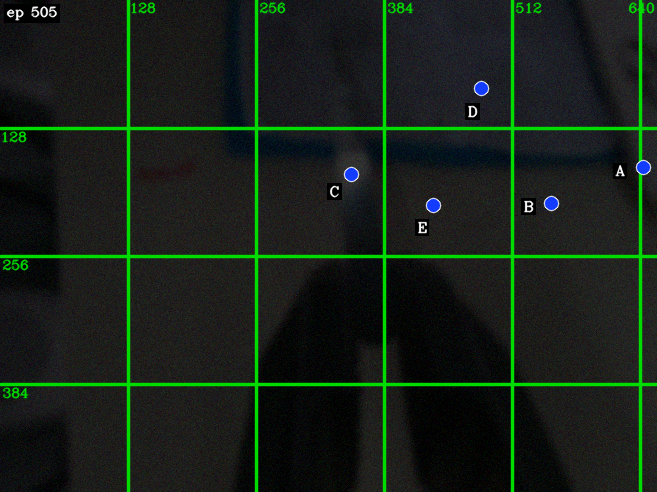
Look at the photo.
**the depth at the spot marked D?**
0.194 m

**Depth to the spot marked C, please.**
0.117 m

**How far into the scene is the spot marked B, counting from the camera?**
0.190 m

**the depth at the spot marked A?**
0.194 m

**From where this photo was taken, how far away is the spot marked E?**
0.178 m

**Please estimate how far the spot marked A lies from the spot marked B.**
0.051 m

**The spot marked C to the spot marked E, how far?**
0.073 m

